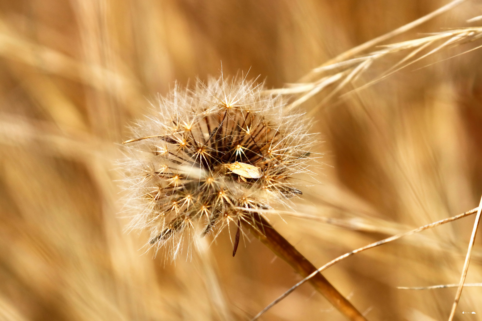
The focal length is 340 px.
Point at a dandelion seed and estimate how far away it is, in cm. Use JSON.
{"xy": [212, 160], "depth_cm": 5.8}
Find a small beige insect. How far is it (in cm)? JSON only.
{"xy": [244, 170], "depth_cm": 5.3}
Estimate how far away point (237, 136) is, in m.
0.06
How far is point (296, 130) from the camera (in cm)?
6.1
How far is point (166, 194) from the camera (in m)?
0.06
